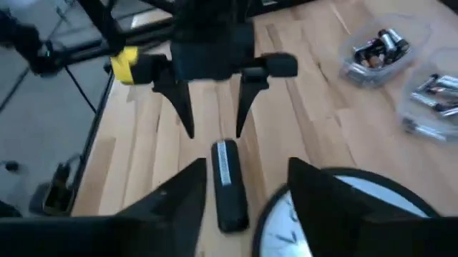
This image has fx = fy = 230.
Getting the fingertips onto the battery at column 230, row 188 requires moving 0.7 cm to the left, 13.0 cm down and 17.0 cm forward.
